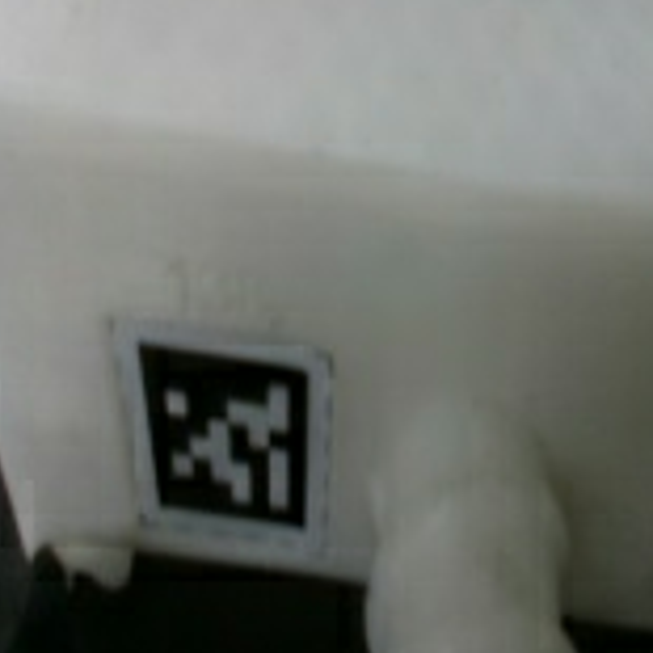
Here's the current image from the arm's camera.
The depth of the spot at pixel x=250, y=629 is 10.5 centimetres.
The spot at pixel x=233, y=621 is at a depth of 10.5 centimetres.
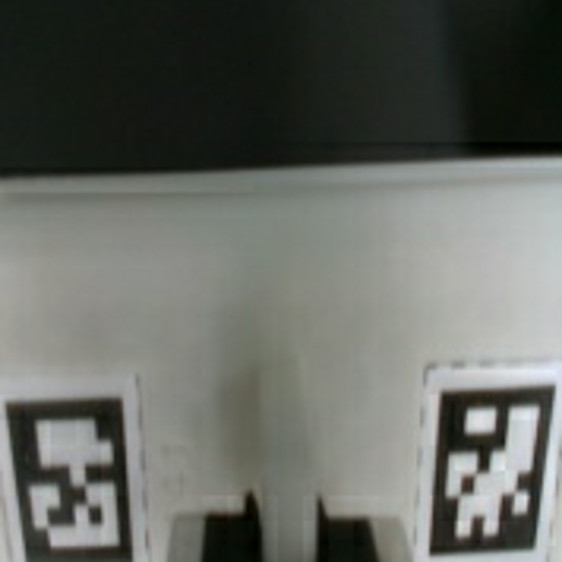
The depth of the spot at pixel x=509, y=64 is 14.5 centimetres.
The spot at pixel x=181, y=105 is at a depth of 13.8 centimetres.
